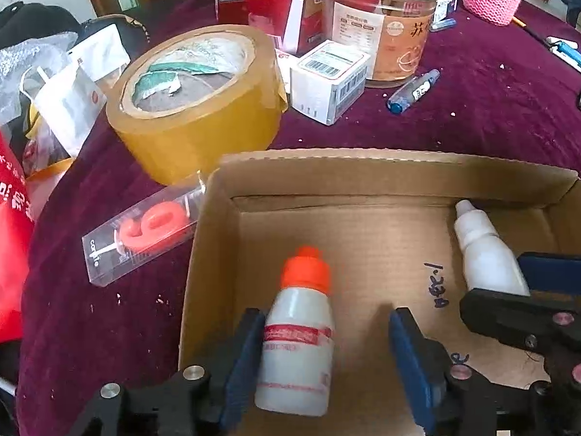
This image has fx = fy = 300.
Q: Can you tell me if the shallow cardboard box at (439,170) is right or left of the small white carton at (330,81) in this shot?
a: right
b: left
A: a
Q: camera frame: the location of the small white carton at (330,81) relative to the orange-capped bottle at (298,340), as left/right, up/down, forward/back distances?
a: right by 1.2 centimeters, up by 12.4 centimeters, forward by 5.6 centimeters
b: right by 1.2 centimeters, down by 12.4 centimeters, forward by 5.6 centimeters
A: a
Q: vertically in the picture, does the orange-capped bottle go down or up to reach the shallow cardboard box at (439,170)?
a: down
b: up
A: b
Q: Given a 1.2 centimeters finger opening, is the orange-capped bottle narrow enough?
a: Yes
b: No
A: b
